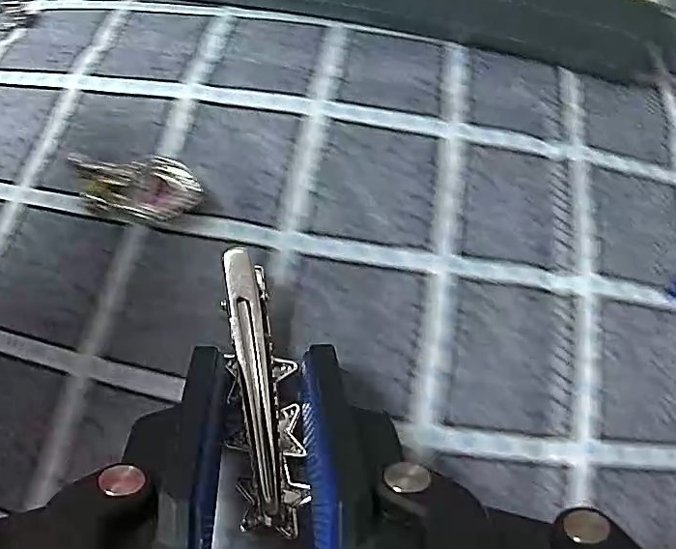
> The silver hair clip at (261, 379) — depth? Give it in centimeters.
12.3 centimeters
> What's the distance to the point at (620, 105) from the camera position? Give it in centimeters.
17.6 centimeters
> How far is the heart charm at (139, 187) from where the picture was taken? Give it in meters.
0.153 meters
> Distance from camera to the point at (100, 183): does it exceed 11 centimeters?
yep
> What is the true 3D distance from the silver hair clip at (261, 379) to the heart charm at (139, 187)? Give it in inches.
2.6 inches
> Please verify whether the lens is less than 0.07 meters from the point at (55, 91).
nope
